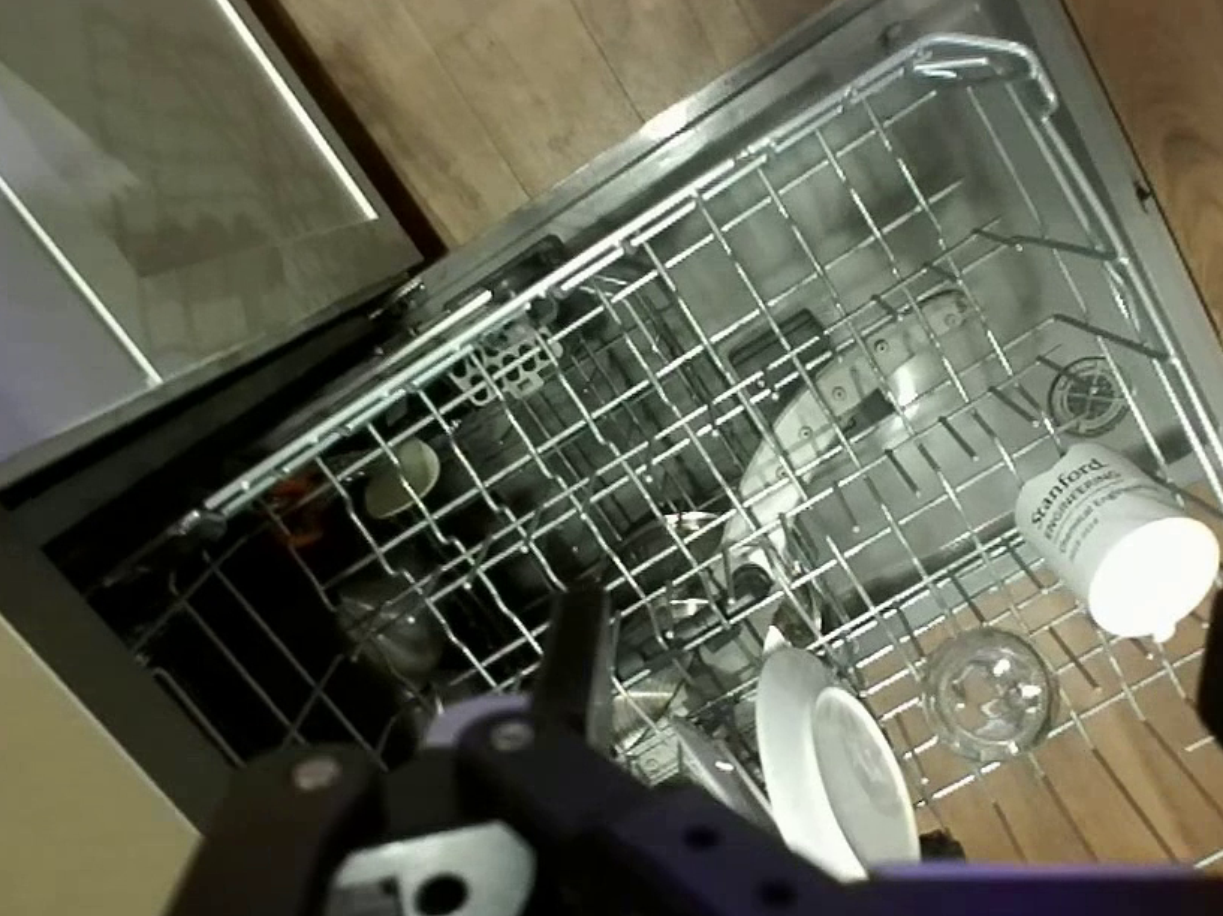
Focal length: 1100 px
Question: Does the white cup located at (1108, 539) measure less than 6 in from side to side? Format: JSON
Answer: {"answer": true}

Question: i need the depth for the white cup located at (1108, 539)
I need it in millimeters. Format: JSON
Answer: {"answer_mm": 621}

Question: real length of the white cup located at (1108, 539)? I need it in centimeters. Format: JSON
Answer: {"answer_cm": 11.9}

